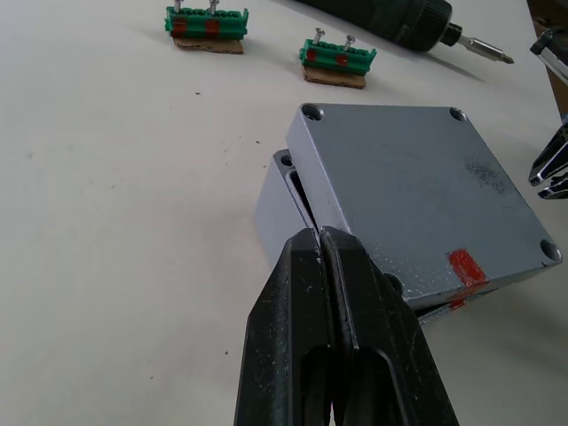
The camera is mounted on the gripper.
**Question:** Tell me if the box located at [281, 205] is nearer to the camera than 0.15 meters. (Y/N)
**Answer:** Y

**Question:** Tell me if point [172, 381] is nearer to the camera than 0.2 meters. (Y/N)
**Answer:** Y

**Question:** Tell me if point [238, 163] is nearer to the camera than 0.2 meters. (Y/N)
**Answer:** Y

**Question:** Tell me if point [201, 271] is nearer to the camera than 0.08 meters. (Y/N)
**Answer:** N

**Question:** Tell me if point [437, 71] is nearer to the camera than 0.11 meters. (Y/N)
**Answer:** N

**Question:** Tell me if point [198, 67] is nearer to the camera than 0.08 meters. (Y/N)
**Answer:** N

